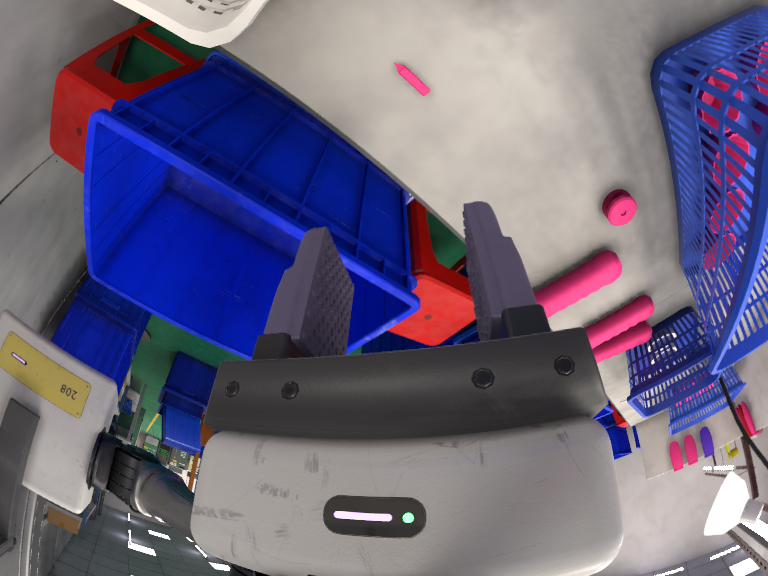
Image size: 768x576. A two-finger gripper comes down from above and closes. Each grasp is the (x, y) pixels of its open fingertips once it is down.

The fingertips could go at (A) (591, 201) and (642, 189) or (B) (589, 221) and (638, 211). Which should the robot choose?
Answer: B

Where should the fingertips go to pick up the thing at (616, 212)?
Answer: [[597, 221], [635, 187]]

